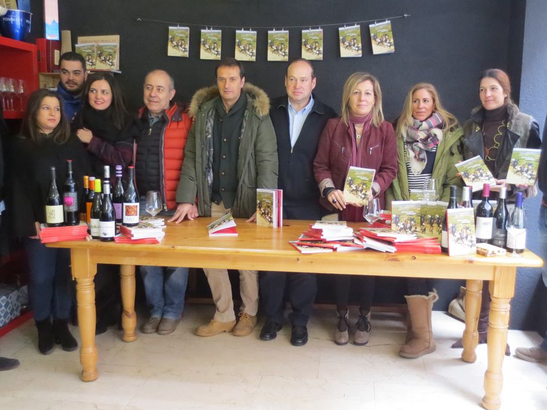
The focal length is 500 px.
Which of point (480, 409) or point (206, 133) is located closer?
point (480, 409)

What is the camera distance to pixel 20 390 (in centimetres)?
272

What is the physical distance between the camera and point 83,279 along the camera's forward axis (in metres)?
2.66

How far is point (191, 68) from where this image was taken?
3892mm

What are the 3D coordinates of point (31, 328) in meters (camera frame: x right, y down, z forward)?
(-1.66, 0.85, 3.51)

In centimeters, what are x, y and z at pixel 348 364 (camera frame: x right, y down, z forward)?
(45, 96, 297)

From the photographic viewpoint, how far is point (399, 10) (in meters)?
3.59

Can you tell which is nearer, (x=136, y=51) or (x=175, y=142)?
(x=175, y=142)

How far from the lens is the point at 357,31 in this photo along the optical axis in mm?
3629

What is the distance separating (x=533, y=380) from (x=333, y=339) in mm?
1204

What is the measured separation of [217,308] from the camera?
3.46m

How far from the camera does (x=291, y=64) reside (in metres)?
3.20

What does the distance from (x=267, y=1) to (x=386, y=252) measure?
7.58 feet

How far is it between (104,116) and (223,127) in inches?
30.0

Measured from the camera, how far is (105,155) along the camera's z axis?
3.20 meters

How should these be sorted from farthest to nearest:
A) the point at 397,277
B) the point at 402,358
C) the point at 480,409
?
the point at 397,277 → the point at 402,358 → the point at 480,409

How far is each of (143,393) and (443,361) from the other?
1.75m

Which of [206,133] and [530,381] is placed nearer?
[530,381]

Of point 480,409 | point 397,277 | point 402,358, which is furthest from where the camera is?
point 397,277

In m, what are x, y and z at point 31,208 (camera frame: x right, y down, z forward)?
(-1.40, 0.02, 2.97)

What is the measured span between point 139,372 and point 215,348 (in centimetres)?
50

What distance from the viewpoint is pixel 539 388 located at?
2680 mm

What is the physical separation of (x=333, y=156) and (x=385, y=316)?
134 centimetres
